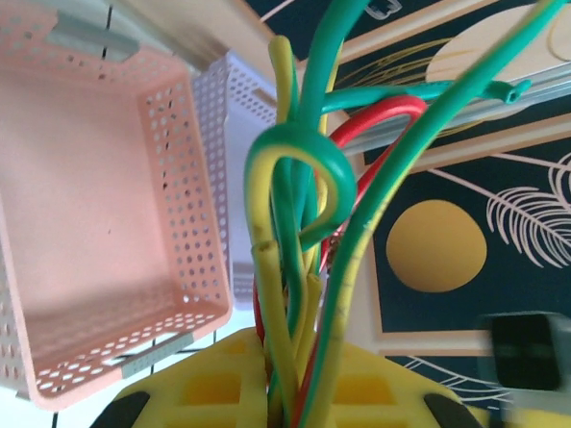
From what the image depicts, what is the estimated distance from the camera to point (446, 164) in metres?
0.747

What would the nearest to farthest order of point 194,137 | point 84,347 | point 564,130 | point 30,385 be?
point 30,385
point 84,347
point 194,137
point 564,130

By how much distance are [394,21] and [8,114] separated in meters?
0.494

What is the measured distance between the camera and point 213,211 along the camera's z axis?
0.418 meters

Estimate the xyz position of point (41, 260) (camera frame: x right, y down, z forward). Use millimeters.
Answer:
(-216, 41, 331)

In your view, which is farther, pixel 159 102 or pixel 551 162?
pixel 551 162

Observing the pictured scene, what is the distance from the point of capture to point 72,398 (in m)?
0.257

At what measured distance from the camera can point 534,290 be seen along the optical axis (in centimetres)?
62.4

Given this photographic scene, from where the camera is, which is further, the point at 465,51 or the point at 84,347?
the point at 465,51

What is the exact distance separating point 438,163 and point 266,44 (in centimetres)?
40.9

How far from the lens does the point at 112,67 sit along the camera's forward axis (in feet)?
1.258

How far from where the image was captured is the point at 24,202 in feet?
1.073

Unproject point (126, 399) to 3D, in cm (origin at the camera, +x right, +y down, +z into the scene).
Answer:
(-2.7, 3.1, 6.3)

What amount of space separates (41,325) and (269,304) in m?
0.340

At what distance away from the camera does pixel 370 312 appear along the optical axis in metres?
0.758

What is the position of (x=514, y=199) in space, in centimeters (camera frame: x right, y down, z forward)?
(40.4, -2.5, 67.0)

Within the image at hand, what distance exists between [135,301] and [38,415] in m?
0.126

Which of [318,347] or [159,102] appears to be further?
[159,102]

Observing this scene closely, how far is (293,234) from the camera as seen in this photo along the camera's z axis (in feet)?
0.227

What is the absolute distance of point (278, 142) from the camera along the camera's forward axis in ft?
0.199

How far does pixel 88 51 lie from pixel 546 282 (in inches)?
28.14

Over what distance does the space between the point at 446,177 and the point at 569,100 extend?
233 mm

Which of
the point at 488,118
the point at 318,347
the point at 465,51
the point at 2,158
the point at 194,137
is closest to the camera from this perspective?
the point at 318,347
